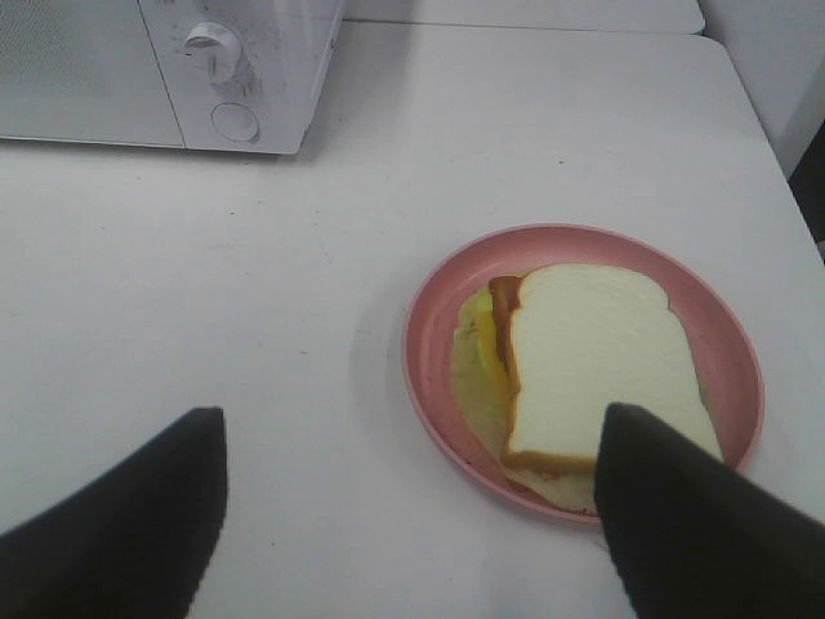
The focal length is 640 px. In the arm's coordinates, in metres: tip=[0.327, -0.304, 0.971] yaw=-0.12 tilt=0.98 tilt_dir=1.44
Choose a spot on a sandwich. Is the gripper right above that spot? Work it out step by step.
Sandwich: at (593, 368)
Where the gripper would land: below the picture
Error right in the picture ≈ 0.108 m
Error up in the picture ≈ 0.124 m
Picture right, in the arm's axes = (cos(yaw), sin(yaw)) = (cos(-0.12), sin(-0.12)) = (0.993, -0.120)
Picture up, in the arm's axes = (-sin(yaw), cos(yaw)) = (0.120, 0.993)
Move = error right × picture right + error up × picture up = 0.108 × (0.993, -0.120) + 0.124 × (0.120, 0.993) = (0.122, 0.110) m
New position = tip + move = (0.327, -0.304) + (0.122, 0.110) = (0.449, -0.194) m
Distance to move = √(0.122² + 0.110²) = 0.164 m
Lined up (within 0.02 m)? 0.164 ≥ 0.02, so no
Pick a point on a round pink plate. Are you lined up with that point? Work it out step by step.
Round pink plate: at (432, 324)
Where the gripper would land: below the picture
Error right in the picture ≈ 0.023 m
Error up in the picture ≈ 0.179 m
Picture right, in the arm's axes = (cos(yaw), sin(yaw)) = (cos(-0.12), sin(-0.12)) = (0.993, -0.120)
Picture up, in the arm's axes = (-sin(yaw), cos(yaw)) = (0.120, 0.993)
Move = error right × picture right + error up × picture up = 0.023 × (0.993, -0.120) + 0.179 × (0.120, 0.993) = (0.044, 0.175) m
New position = tip + move = (0.327, -0.304) + (0.044, 0.175) = (0.371, -0.129) m
Distance to move = √(0.044² + 0.175²) = 0.180 m
Lined up (within 0.02 m)? 0.180 ≥ 0.02, so no
